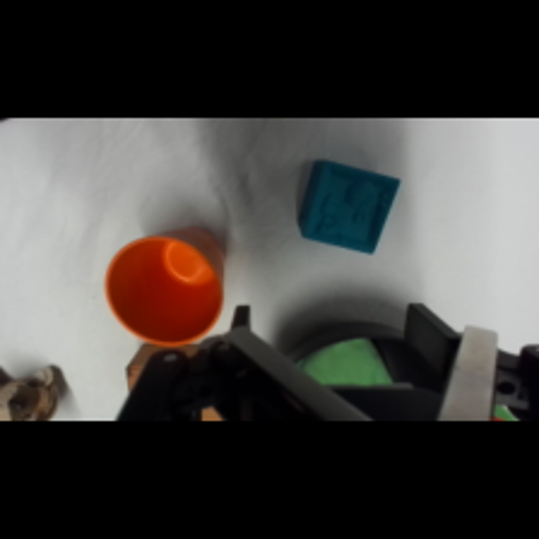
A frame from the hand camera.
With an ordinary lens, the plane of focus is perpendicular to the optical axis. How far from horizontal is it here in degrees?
18

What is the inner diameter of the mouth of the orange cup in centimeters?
7.3

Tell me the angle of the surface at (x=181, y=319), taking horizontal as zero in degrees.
82

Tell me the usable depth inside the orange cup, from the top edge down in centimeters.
7.7

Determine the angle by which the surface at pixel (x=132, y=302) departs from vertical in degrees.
6

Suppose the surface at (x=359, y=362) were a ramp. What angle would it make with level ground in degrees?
40

